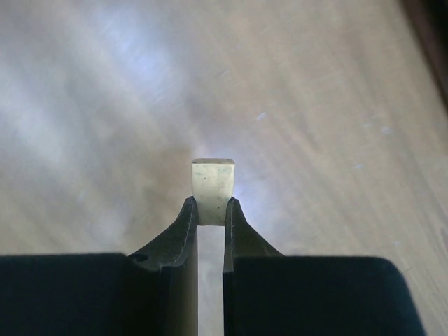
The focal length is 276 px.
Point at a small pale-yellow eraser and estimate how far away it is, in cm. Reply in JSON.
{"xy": [213, 180], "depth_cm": 13.5}
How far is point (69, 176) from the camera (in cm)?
19.3
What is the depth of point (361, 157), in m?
0.247
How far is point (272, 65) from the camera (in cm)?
21.9
